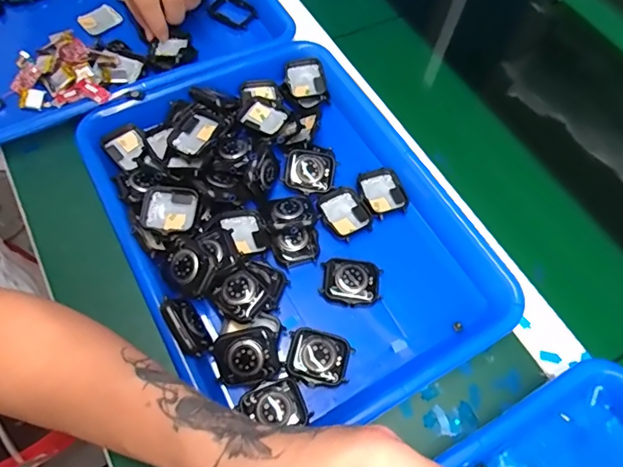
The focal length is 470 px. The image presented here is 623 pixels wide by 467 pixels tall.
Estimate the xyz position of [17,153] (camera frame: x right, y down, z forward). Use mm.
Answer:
(-261, -71, 416)

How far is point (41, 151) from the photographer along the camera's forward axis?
42.3 cm

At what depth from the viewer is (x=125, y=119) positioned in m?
0.42

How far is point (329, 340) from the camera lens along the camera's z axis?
343mm

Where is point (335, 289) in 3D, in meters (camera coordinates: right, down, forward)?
(0.019, 0.043, 0.363)

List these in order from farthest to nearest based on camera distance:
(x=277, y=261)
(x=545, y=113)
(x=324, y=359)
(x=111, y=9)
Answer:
(x=545, y=113), (x=111, y=9), (x=277, y=261), (x=324, y=359)

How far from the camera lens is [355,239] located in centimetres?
38.9

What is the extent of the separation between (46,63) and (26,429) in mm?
827

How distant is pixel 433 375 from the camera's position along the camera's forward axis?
1.065ft

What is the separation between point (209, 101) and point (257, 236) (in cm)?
12.2

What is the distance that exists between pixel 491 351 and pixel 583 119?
55.6 centimetres

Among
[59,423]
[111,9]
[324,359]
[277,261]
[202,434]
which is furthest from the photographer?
[111,9]

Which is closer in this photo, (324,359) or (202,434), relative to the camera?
(202,434)

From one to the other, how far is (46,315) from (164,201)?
0.12m

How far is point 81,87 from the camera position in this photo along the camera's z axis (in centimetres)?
40.8

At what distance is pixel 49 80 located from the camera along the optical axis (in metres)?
0.42

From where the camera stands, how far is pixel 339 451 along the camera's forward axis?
0.686 feet

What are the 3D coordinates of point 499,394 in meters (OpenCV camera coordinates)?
(0.140, 0.119, 0.349)

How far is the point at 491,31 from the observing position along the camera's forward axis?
846 millimetres

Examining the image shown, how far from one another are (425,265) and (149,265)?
0.22 metres

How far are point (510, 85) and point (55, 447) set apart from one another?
1039 millimetres

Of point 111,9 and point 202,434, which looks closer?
point 202,434

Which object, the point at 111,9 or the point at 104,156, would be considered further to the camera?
the point at 111,9
